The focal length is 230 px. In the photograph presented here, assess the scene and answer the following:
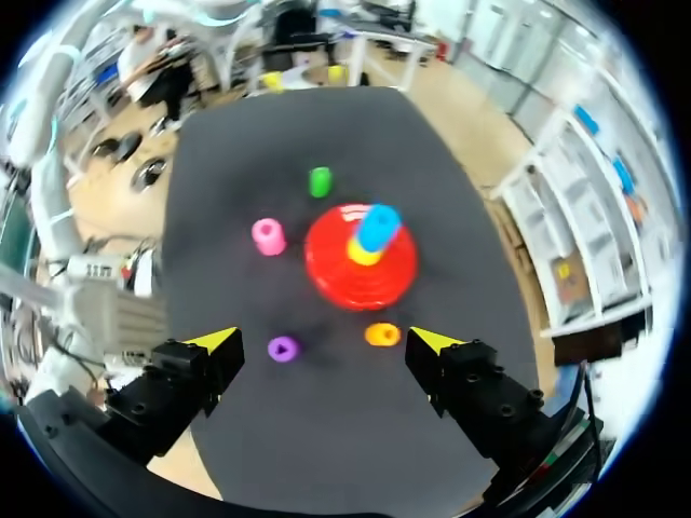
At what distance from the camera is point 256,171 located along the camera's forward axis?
0.412 meters

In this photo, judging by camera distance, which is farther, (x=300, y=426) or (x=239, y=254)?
(x=239, y=254)

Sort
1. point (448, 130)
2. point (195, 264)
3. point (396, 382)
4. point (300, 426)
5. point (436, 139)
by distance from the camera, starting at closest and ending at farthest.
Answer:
point (300, 426) < point (396, 382) < point (195, 264) < point (436, 139) < point (448, 130)

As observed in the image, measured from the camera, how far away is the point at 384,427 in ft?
0.860

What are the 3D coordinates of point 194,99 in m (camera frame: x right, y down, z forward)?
(-1.304, -1.448, 1.505)

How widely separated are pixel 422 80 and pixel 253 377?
3.151m

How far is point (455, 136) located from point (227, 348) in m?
2.185

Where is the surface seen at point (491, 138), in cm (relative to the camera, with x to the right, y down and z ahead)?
(164.9, -118.0, 172.0)

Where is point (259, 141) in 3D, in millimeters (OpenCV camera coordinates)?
(-161, -244, 445)

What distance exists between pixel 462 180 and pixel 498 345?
36.9 cm

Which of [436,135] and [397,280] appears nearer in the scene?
[397,280]

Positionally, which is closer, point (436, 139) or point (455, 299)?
point (455, 299)

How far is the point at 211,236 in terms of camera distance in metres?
0.354

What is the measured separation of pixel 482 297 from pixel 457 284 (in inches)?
2.50

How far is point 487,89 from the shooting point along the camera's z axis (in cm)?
224.4

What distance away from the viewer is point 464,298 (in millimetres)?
349

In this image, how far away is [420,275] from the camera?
1.176ft

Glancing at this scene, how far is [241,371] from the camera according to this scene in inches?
11.06

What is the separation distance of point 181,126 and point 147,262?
57.4 centimetres

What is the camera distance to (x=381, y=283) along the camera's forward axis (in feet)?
1.067

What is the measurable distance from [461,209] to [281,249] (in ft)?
1.204

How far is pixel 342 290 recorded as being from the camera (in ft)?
1.040

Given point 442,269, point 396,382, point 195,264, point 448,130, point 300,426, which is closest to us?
point 300,426
